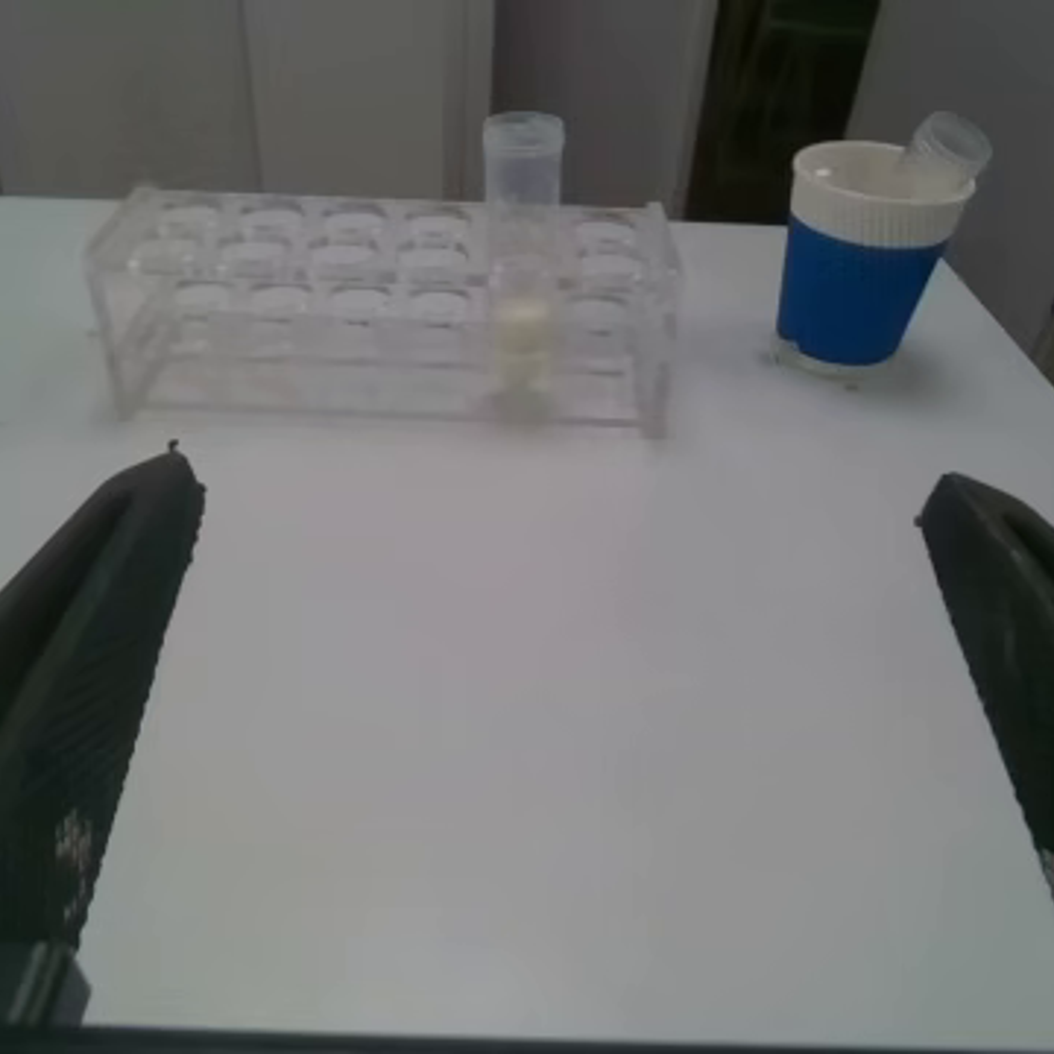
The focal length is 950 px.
the white tube @ (522, 276)_width:
0.03 metres
object length the white tube @ (522, 276):
0.12 metres
